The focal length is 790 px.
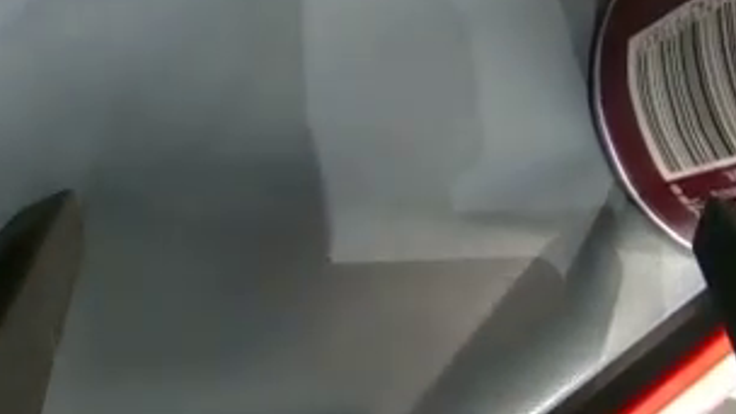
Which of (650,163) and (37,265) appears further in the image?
(650,163)

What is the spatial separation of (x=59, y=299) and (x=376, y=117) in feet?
0.204

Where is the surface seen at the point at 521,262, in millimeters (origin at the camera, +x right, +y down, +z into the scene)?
(27, 10, 143)

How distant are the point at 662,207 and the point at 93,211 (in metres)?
0.099

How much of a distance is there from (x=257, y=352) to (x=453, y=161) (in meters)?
0.048

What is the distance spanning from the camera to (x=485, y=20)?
15.0cm

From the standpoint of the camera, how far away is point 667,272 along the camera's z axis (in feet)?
0.481

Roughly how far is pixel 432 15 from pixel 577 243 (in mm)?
49

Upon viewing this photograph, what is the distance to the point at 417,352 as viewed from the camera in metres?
0.138

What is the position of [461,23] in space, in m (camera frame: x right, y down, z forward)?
(0.017, -0.033, 0.149)

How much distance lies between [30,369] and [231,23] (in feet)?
0.231

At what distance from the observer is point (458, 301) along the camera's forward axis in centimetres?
14.0

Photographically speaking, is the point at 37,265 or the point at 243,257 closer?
the point at 37,265

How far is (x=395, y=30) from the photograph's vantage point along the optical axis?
0.147 metres

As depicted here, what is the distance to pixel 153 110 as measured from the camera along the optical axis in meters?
0.138

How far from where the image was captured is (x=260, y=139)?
0.140 meters

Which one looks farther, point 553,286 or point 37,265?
point 553,286

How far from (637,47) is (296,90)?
0.058 m

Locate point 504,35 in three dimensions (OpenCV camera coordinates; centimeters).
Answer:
(2.5, -3.1, 15.0)

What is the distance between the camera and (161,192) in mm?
136

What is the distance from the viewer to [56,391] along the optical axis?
0.128 metres
